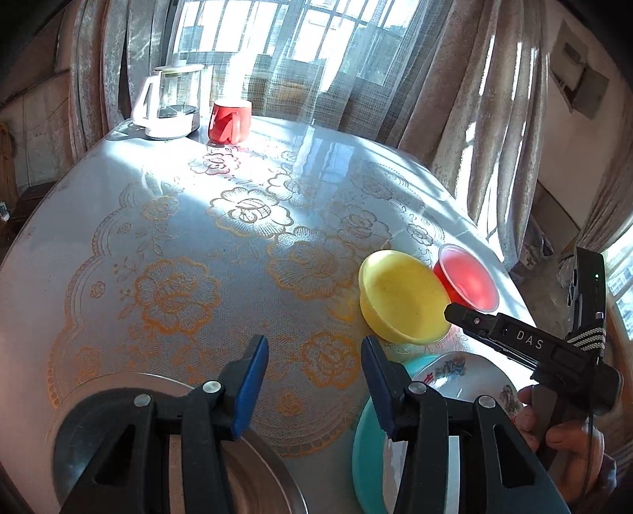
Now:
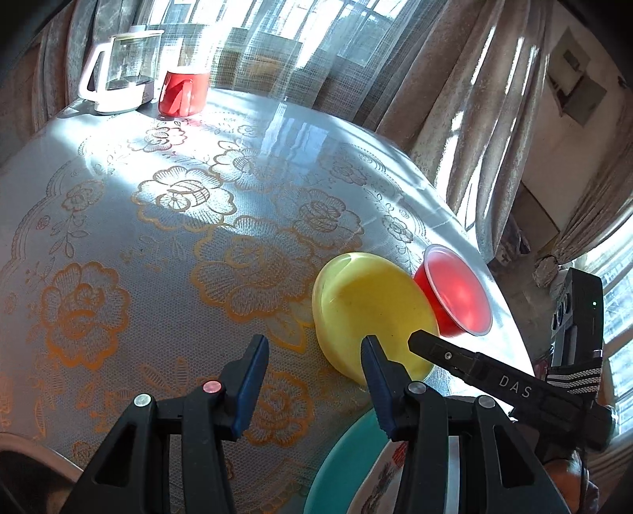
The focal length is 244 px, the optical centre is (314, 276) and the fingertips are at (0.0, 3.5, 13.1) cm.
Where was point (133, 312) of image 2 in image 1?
[223, 293]
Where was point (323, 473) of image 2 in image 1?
[365, 420]
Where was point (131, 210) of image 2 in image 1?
[208, 220]
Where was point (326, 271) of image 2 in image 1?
[364, 265]
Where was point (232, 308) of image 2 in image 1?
[300, 290]
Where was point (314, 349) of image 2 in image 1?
[360, 320]
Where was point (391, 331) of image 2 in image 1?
[416, 310]
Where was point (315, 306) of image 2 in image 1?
[359, 290]
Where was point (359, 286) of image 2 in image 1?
[390, 276]
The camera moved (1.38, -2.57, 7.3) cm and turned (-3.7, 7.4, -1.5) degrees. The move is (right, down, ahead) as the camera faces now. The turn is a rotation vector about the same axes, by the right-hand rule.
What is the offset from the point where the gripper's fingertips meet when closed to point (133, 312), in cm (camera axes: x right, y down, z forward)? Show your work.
Same point in image 1: (223, 293)
Lens distortion: too large to triangulate
Estimated depth ≈ 13.7 cm
Right of the camera ≈ -13.0 cm
Down from the camera ≈ 2.6 cm
From the fingertips = (right, down, depth) - fingertips = (-13.0, 2.6, 13.7) - (0.0, 3.5, 13.1) = (-13.0, -0.9, 0.6) cm
Between the fingers? no
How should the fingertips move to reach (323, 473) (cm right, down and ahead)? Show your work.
Same point in image 1: (365, 420)
Lens distortion: too large to triangulate
Estimated depth ≈ 11.4 cm
Right of the camera ≈ 0.6 cm
Down from the camera ≈ 12.2 cm
From the fingertips = (right, down, depth) - fingertips = (0.6, 12.2, 11.4) - (0.0, 3.5, 13.1) = (0.6, 8.7, -1.7) cm
Between the fingers? no
